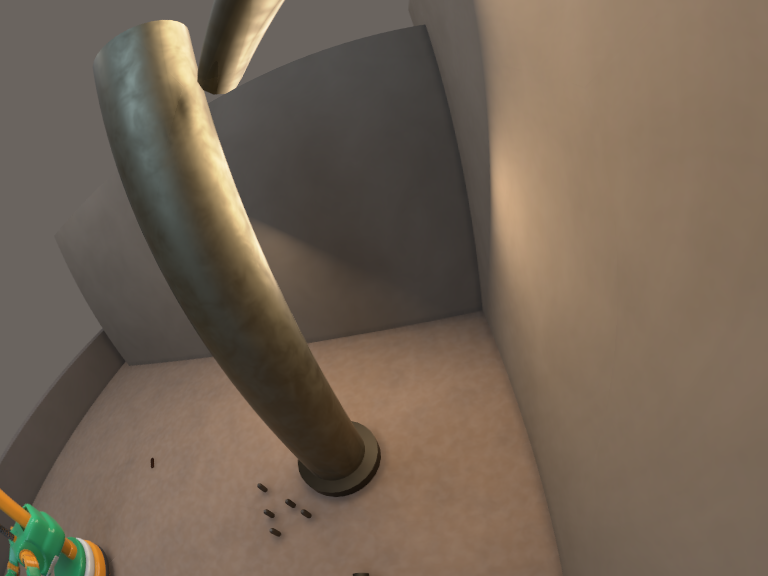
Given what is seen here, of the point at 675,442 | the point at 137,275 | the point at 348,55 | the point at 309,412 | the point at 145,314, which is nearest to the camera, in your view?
the point at 675,442

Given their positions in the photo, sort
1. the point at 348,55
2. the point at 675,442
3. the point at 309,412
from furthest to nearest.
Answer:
the point at 348,55
the point at 309,412
the point at 675,442

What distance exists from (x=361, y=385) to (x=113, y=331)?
263.1 centimetres

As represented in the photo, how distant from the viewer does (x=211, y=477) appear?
110.1cm

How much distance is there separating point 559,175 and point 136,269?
2.510 meters

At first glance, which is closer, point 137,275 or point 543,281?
point 543,281

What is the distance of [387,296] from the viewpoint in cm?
171.5

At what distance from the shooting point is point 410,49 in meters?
1.048

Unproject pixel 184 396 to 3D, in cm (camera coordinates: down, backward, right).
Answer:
(78.0, -170.6, -143.5)

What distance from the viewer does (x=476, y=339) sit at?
60.74 inches

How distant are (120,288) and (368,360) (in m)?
2.150

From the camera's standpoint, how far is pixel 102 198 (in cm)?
140.2

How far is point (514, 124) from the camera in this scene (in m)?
0.559

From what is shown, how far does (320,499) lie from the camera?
95.9 centimetres

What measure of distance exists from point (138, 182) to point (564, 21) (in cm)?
77.7

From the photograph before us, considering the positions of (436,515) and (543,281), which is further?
(436,515)

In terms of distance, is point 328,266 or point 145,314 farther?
point 145,314

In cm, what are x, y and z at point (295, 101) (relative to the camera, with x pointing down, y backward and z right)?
(-89.2, -118.6, -42.3)

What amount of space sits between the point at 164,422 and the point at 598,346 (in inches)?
90.96

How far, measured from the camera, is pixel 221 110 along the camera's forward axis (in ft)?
3.902

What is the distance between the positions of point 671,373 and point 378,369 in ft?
4.660

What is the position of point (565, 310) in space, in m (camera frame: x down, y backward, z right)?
(0.047, -0.544, 0.381)

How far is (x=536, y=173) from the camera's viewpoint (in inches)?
21.05
